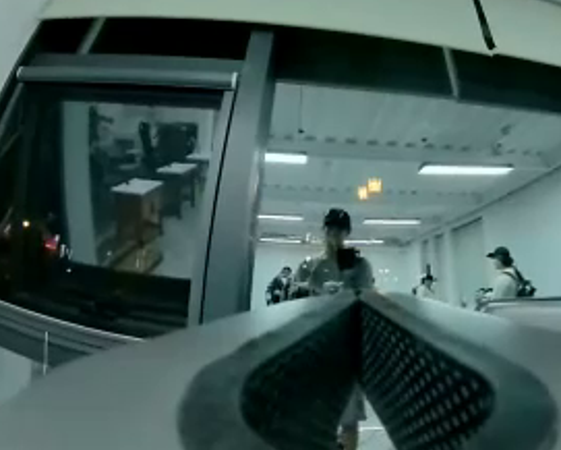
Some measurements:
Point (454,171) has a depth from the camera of 3.030m.
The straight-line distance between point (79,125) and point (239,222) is 0.674m.
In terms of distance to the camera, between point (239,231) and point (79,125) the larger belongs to point (79,125).
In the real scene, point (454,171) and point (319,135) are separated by 1.553m, point to point.
